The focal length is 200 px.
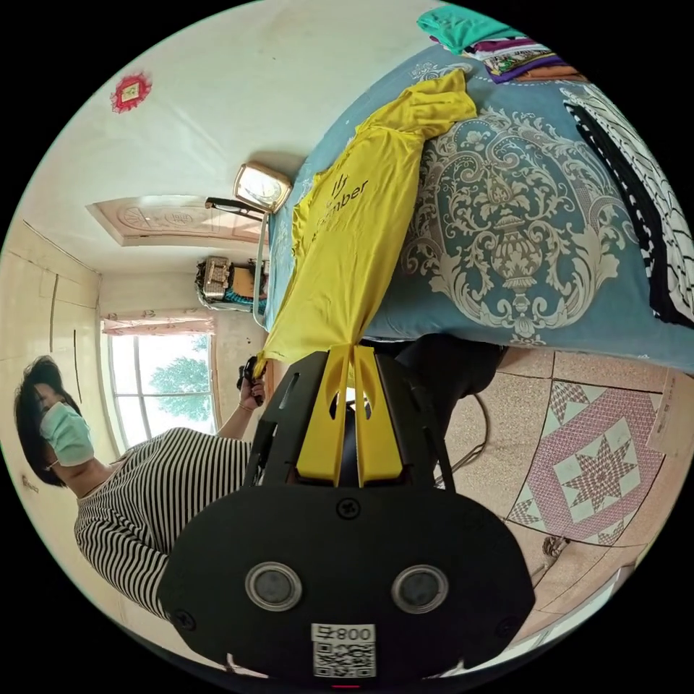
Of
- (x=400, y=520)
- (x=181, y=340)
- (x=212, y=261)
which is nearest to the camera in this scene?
(x=400, y=520)

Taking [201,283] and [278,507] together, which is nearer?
[278,507]

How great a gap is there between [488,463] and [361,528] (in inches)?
43.84

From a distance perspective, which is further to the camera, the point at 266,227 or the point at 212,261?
the point at 212,261

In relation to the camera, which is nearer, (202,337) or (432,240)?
(432,240)

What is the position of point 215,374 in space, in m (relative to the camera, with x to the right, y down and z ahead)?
(-2.666, 0.442, 3.503)

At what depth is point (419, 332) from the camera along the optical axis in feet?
1.391

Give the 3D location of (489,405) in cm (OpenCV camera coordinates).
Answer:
(65.1, 25.1, 79.0)

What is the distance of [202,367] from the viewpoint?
3396 millimetres

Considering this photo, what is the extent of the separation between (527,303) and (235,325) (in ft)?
13.912

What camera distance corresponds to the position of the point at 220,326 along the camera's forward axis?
342.7cm

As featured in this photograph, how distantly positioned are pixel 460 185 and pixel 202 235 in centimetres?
301.5

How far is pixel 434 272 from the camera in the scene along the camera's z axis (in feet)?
1.138

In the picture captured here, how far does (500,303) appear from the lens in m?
0.252

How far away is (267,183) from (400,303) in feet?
4.721

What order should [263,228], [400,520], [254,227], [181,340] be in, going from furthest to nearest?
1. [181,340]
2. [254,227]
3. [263,228]
4. [400,520]

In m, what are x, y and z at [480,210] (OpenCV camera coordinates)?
(0.229, -0.246, 0.256)

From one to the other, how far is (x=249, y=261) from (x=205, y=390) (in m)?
2.692

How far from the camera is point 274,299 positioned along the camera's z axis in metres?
1.348

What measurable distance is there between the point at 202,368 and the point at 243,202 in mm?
3346

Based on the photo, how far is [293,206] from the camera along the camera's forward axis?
1.087 metres

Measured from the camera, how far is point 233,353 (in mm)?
3679

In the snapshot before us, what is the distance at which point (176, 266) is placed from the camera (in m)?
2.535
